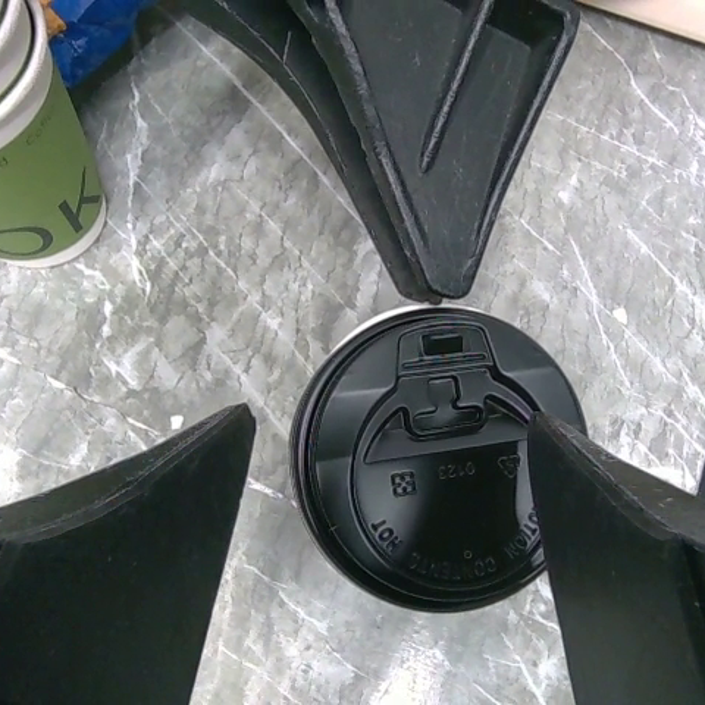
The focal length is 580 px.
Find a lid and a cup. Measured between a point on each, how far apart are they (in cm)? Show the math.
Lid: at (410, 481), depth ≈ 15.2 cm
Cup: at (22, 191), depth ≈ 21.4 cm
Offset in the image plane ≈ 17.4 cm
Depth offset = 21.4 - 15.2 = 6.2 cm
Distance = sqrt(offset in the image plane^2 + depth offset^2) = sqrt(17.4^2 + 6.2^2) = 18.5 cm
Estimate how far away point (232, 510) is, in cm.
13.7
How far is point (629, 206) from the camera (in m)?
0.356
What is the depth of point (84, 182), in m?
0.243
